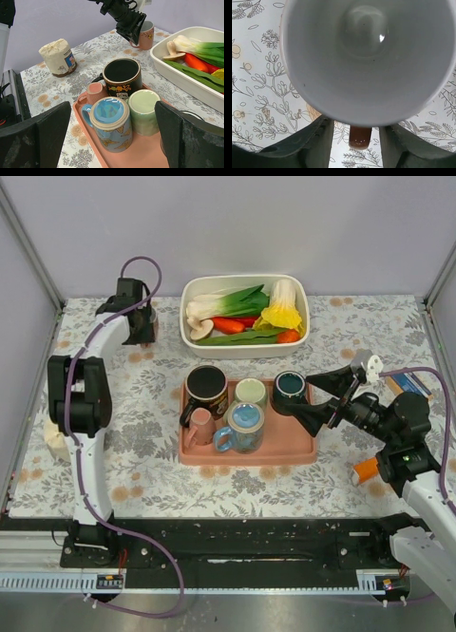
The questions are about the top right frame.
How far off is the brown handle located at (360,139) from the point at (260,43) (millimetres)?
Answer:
~141 mm
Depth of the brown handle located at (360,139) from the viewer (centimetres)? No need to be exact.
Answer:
~13 cm
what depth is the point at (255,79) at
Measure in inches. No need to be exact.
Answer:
~8 in
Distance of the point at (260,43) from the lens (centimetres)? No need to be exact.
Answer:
~20 cm
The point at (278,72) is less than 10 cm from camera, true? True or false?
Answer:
False
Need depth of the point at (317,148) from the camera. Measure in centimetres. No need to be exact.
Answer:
~9 cm
